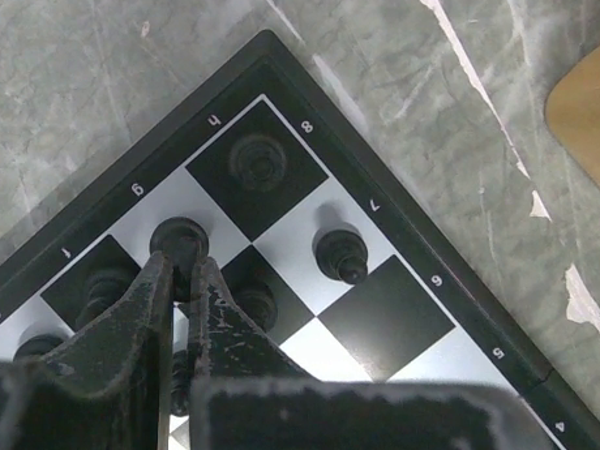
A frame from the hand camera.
pixel (x=568, y=64) depth (from camera) (mm)	194
pixel (x=295, y=67) depth (from camera) (mm)	170
depth of pixel (x=519, y=64) (mm)	192
camera-to-pixel (x=210, y=167) distance (mm)	171
pixel (x=519, y=64) / pixel (x=568, y=64) distance (mm)	15
pixel (x=76, y=105) distance from viewpoint (mm)	178
